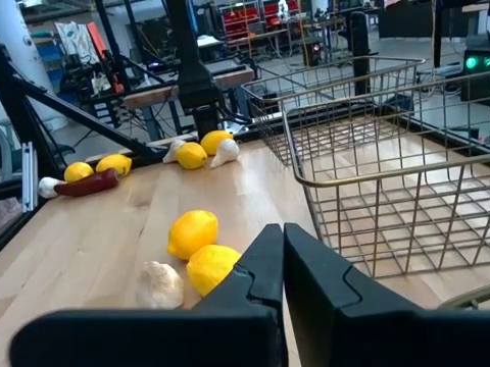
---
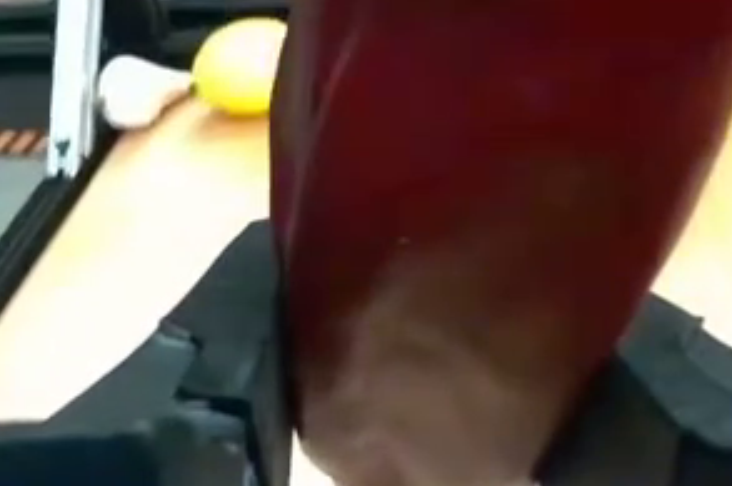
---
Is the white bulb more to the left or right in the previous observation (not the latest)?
left
